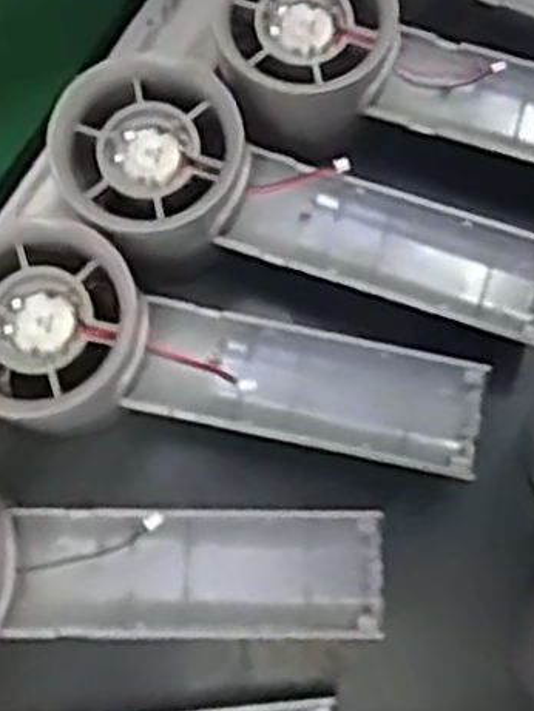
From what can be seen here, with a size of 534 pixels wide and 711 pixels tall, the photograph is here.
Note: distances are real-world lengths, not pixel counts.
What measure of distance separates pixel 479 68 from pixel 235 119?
8.7cm

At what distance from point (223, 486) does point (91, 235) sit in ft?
0.304

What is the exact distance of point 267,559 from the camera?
1.006ft

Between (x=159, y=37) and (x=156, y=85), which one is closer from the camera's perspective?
(x=156, y=85)

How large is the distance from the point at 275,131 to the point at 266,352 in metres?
0.073

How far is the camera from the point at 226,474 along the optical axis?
34.2 centimetres

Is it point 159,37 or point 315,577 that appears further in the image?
point 159,37

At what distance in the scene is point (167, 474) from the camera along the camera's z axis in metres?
0.339

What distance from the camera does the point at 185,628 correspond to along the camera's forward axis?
0.300 meters

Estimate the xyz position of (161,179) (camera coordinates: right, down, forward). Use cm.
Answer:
(-3.2, -5.4, 31.2)

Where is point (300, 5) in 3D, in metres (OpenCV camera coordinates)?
(0.011, -0.112, 0.321)

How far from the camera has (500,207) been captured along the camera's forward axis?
1.135ft

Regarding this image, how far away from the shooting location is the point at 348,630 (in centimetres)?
29.9

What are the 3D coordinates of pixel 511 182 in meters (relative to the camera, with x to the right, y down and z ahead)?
(0.083, -0.058, 0.344)

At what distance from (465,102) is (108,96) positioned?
11.7cm

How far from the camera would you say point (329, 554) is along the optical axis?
30.7 centimetres

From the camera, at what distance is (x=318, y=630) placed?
0.300 meters

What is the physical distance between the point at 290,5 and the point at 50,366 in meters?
0.136

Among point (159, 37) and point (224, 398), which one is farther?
point (159, 37)

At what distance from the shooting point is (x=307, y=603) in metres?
0.303
